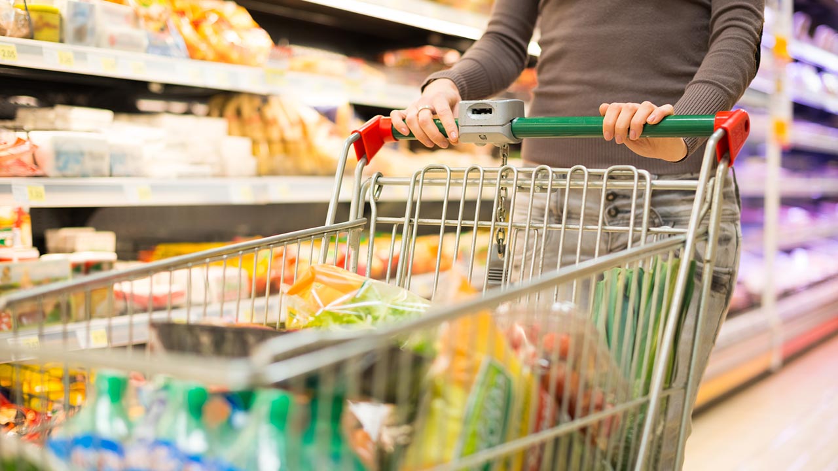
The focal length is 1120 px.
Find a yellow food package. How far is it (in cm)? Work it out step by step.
Position in the image: (471, 397)
Opposite edges: (451, 461), (491, 315)
Span in the image = sqrt((491 - 451)^2 + (461 - 315)^2) = 151 px
True span: about 17.9 cm
Depth = focal length * true span / span in the image = 1120 * 17.9 / 151 = 132.8 cm
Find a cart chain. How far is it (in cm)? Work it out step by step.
Position in the image: (502, 205)
Opposite edges: (500, 257), (505, 144)
Span in the image = sqrt((505 - 500)^2 + (257 - 144)^2) = 113 px
True span: about 19.1 cm
Depth = focal length * true span / span in the image = 1120 * 19.1 / 113 = 189.3 cm
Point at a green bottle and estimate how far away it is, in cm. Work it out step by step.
Position in the image: (181, 429)
Opposite edges: (173, 468), (190, 383)
Span in the image = sqrt((190 - 173)^2 + (468 - 383)^2) = 87 px
True span: about 9.8 cm
Depth = focal length * true span / span in the image = 1120 * 9.8 / 87 = 126.2 cm
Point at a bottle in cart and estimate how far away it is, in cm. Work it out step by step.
Position in the image: (264, 437)
Opposite edges: (246, 470), (286, 392)
Span in the image = sqrt((286 - 246)^2 + (470 - 392)^2) = 88 px
True span: about 9.6 cm
Depth = focal length * true span / span in the image = 1120 * 9.6 / 88 = 122.2 cm
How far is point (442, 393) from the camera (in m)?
1.33
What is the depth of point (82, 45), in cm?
253.9
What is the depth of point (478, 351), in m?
1.35
